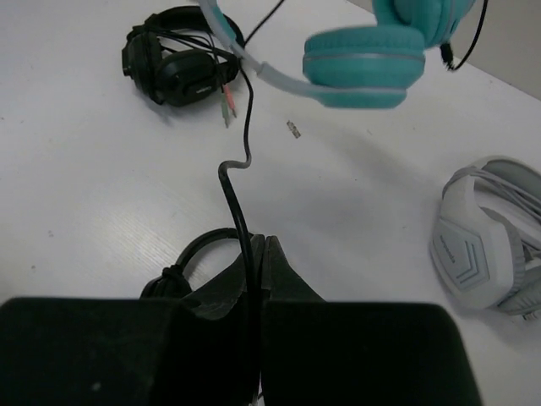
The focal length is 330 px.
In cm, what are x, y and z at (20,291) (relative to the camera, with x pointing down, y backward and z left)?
(9.9, -35.9, 28.2)

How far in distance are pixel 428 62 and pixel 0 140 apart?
659 millimetres

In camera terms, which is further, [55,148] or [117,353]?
[55,148]

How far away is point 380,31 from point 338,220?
10.28 inches

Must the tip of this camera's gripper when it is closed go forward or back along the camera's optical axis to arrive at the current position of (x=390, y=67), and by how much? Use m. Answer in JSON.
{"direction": "forward", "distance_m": 0.065}

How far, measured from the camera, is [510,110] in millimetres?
543

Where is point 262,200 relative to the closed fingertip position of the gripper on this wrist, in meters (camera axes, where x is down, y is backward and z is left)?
(-0.019, -0.282, 0.014)

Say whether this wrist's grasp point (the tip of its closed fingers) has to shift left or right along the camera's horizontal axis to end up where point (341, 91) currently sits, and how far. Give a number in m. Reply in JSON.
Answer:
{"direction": "right", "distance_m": 0.049}

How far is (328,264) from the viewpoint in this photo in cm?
40.6

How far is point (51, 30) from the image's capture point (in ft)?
1.674

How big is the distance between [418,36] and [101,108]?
1.382ft

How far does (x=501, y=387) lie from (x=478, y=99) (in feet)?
1.394

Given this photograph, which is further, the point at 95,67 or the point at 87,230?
the point at 95,67

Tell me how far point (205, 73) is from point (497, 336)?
0.491 metres

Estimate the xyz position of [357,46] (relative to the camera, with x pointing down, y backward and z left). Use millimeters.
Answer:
(-98, -210, -50)

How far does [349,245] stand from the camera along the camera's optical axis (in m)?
0.419

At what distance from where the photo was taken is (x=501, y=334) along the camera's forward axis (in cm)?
39.4

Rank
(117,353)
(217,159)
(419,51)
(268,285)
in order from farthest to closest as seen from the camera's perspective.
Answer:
(217,159)
(419,51)
(268,285)
(117,353)

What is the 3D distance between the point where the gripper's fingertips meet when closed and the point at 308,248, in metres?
0.270

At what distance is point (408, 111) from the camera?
20.43 inches

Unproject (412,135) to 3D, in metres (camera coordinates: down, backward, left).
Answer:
(-0.098, -0.500, -0.204)

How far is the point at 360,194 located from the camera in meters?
0.450

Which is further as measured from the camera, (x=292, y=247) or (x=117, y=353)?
(x=292, y=247)

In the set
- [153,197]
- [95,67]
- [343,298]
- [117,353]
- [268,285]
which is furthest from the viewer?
[95,67]

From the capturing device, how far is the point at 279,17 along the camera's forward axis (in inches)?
22.64

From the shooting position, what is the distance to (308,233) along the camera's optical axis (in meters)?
0.419

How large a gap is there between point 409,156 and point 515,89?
10.39 inches
